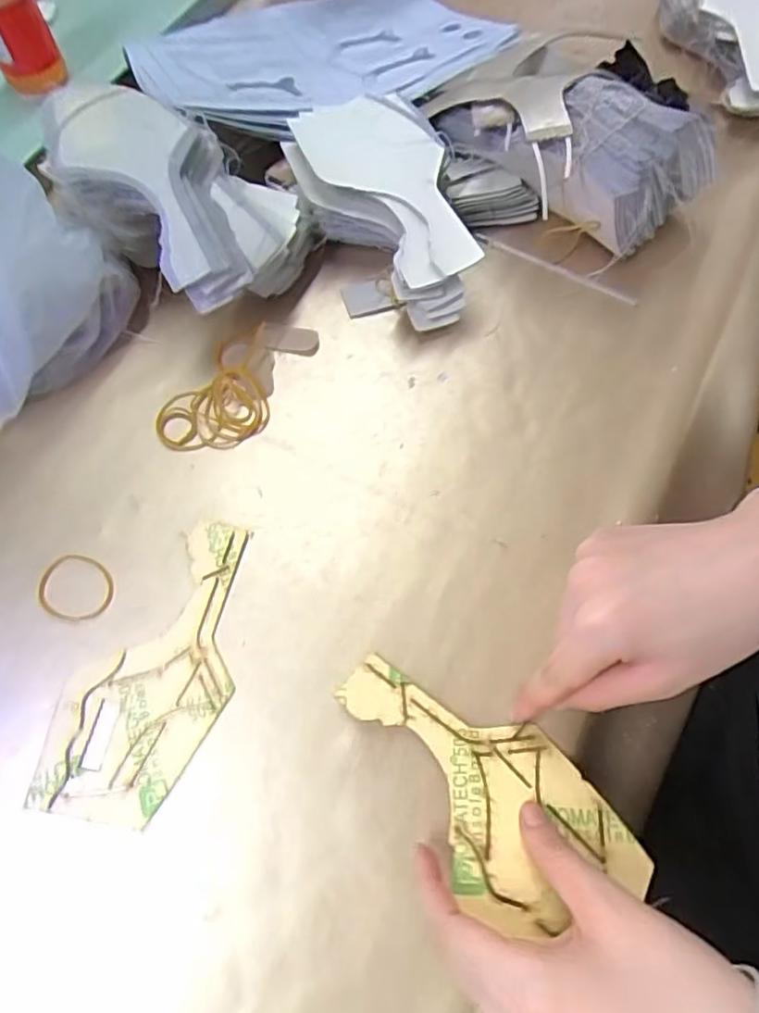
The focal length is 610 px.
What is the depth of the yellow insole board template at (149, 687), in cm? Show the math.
Edges: (249, 533), (69, 818)
Physical span: about 18.4 cm
Apparent span = sqrt((249 - 69)^2 + (818 - 533)^2) = 337 px
Depth = focal length * physical span / apparent span = 610 * 18.4 / 337 = 33.3 cm
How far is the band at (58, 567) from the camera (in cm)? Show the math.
Edges: (37, 590), (114, 590)
Physical span: about 4.5 cm
Apparent span = 114 - 37 = 77 px
Depth = focal length * physical span / apparent span = 610 * 4.5 / 77 = 35.6 cm
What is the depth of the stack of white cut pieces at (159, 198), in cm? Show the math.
Edges: (47, 98), (289, 288)
Physical span: about 21.2 cm
Apparent span = sqrt((289 - 47)^2 + (288 - 98)^2) = 308 px
Depth = focal length * physical span / apparent span = 610 * 21.2 / 308 = 42.0 cm
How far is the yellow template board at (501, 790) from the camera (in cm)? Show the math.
Edges: (356, 666), (568, 929)
Physical span: about 16.7 cm
Apparent span = sqrt((568 - 356)^2 + (929 - 666)^2) = 338 px
Depth = focal length * physical span / apparent span = 610 * 16.7 / 338 = 30.1 cm
